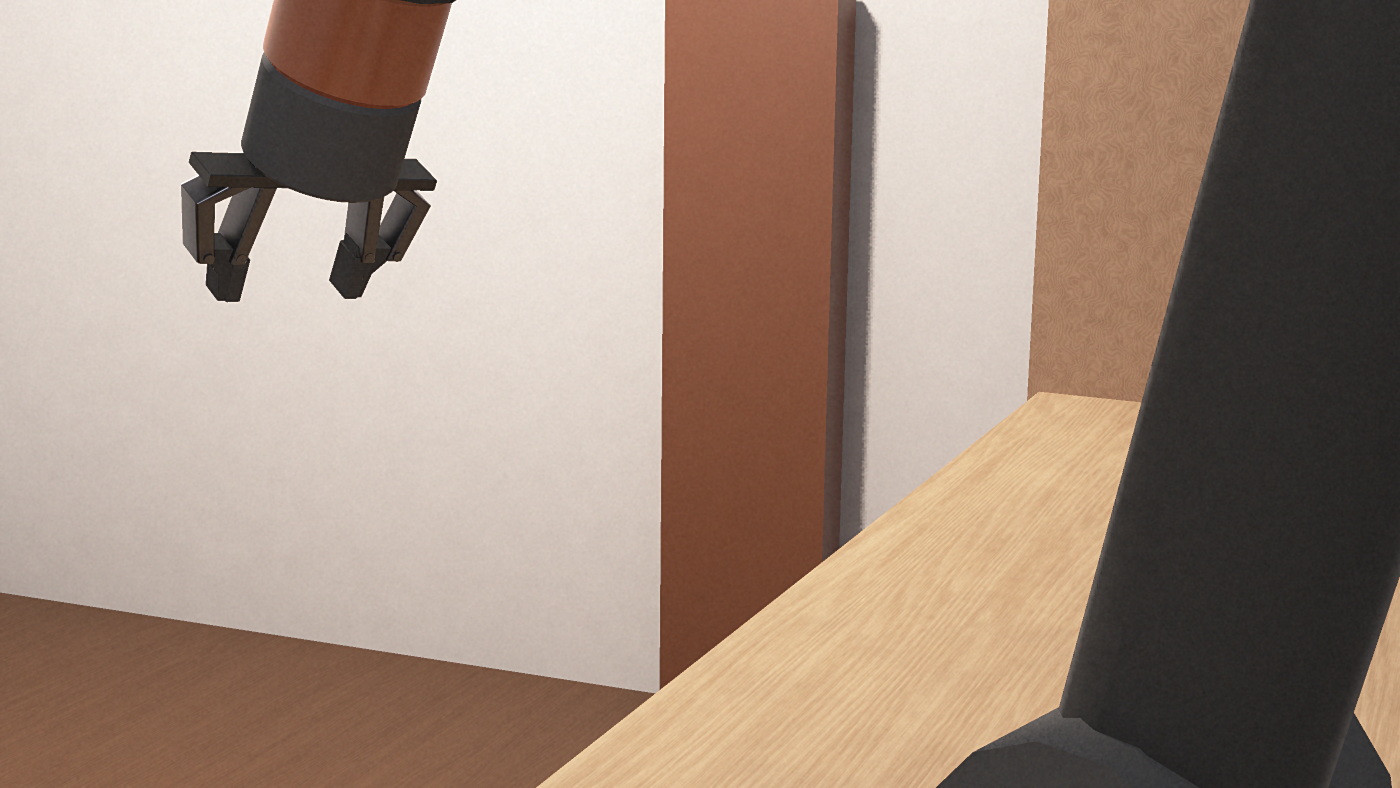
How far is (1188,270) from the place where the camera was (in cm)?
48.0

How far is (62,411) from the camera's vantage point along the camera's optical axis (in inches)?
146.63

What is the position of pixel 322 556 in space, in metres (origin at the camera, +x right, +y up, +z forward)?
(-0.749, -0.322, 3.574)

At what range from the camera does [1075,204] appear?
1.813 metres

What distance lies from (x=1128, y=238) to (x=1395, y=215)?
1.390 metres

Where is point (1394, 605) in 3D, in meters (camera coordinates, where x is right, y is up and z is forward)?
(0.474, -0.144, 1.229)

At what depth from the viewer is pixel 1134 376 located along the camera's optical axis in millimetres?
1822

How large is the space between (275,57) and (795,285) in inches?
90.39

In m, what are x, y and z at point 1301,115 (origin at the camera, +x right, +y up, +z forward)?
(0.148, 0.068, 0.442)

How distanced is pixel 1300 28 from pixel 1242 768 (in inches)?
7.83

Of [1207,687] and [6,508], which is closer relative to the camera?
[1207,687]

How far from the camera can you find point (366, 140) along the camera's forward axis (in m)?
0.750

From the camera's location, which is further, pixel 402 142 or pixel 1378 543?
pixel 402 142

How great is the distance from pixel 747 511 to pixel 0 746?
4.433 feet

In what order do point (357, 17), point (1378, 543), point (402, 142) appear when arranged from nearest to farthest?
point (1378, 543)
point (357, 17)
point (402, 142)

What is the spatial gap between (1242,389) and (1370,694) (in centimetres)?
68.6

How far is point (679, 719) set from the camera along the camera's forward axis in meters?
1.023

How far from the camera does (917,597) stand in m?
1.233

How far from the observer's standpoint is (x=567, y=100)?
319.3cm

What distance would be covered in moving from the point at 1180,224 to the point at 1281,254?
1369mm

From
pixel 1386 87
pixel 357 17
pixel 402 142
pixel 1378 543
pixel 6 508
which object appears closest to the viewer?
pixel 1386 87

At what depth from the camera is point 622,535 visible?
333.3cm
